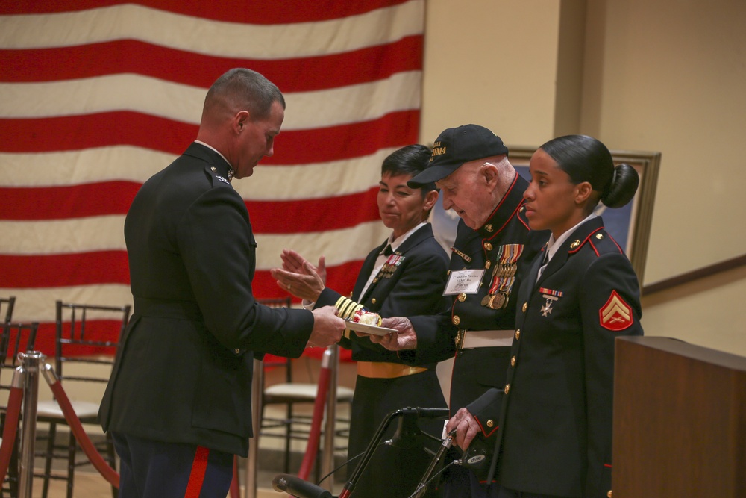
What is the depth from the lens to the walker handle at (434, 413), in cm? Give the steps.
Edge pixels: (417, 412), (448, 414)
Actual span across the view ≈ 9.0 cm
Span in the image = √((448 − 417)² + (414 − 412)²) = 31 px
Focal length ≈ 1570 px
Distance from the camera = focal length × actual span / span in the image = 1570 × 9.0 / 31 = 455.8 cm
